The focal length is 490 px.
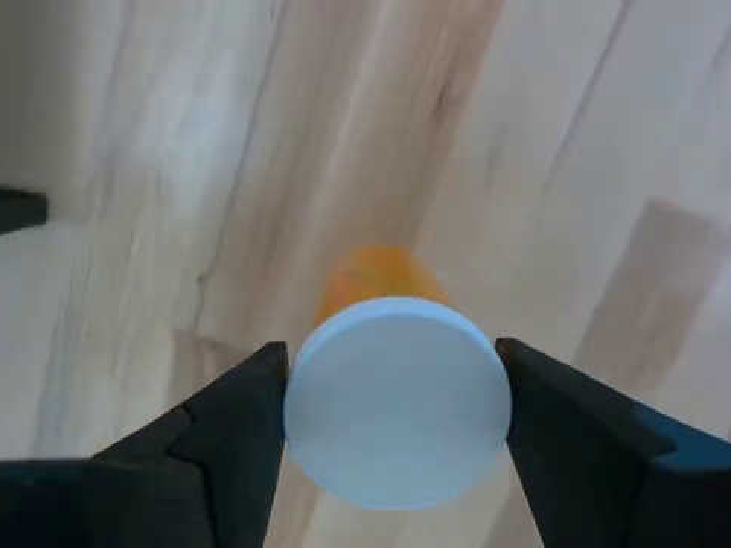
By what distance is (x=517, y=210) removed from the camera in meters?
0.208

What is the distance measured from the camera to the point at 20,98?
17.8 cm

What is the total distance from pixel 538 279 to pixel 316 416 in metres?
0.151

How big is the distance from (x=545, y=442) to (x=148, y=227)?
16.8cm

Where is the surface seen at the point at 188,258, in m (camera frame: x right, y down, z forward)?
(-0.073, -0.007, 0.198)

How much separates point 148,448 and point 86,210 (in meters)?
0.162

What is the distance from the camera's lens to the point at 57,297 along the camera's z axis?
7.74 inches

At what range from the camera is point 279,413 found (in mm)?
93

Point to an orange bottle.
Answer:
[375, 289]

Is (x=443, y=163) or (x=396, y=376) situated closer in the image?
(x=396, y=376)

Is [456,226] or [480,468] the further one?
[456,226]

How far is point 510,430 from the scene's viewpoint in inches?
3.76

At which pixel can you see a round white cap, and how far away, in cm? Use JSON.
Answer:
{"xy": [398, 399], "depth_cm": 9.3}

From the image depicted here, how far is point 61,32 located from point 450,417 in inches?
7.50

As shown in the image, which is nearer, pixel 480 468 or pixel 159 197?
pixel 480 468

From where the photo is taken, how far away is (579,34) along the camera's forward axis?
194 millimetres

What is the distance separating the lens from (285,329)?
20.9cm

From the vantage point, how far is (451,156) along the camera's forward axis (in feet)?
0.656

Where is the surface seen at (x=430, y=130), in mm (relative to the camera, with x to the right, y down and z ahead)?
(25, -57, 197)
